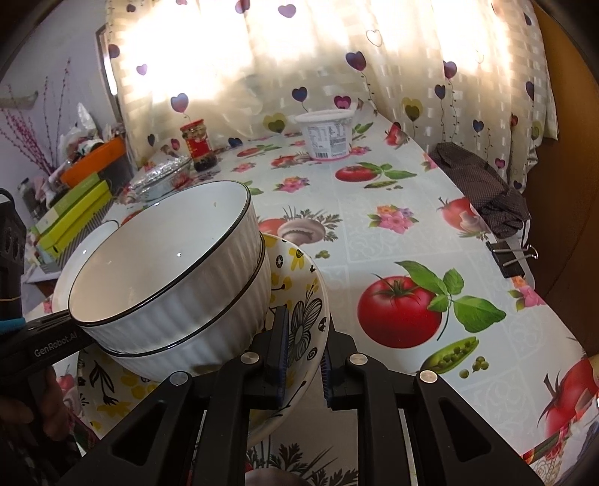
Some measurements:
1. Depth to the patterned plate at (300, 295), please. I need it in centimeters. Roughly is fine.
Maybe 13 centimeters.
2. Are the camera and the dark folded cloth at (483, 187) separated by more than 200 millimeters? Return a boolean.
true
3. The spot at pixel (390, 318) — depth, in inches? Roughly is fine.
I'd say 6 inches.
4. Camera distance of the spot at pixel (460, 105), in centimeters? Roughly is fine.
Approximately 49 centimeters.
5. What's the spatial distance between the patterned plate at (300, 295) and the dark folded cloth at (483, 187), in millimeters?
My estimate is 616 millimeters.
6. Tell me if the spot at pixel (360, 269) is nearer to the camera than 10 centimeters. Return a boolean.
false
